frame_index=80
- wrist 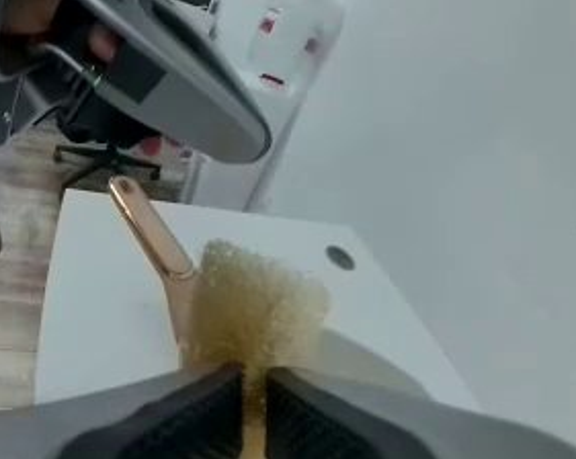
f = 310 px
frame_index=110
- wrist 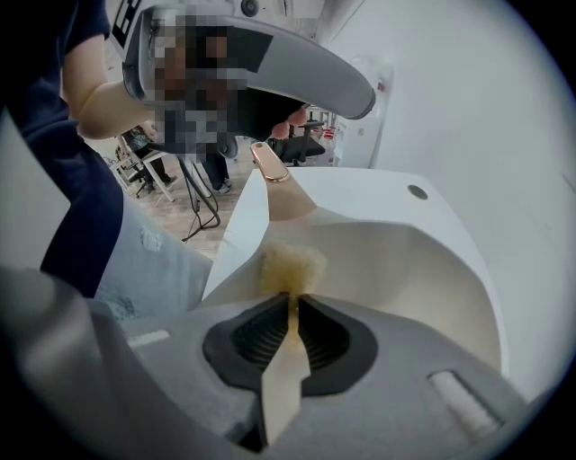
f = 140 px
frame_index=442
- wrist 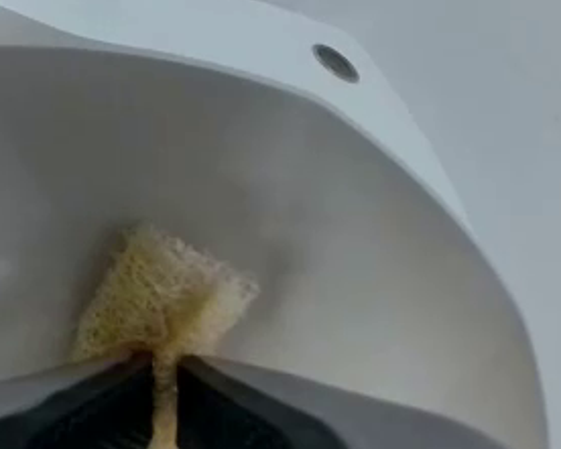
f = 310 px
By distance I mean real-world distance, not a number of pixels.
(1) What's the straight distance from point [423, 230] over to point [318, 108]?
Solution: 6.3 cm
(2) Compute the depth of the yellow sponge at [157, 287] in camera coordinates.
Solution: 10.9 cm
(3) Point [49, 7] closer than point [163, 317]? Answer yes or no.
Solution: no
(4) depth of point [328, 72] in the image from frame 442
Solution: 36.3 cm
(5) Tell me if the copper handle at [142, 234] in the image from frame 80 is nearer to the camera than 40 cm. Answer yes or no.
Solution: yes
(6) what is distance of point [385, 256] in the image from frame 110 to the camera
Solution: 13.7 cm
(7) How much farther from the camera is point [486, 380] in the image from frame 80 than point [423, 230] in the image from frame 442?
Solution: 52.0 cm
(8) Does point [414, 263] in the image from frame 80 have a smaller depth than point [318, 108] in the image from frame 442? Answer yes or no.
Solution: no
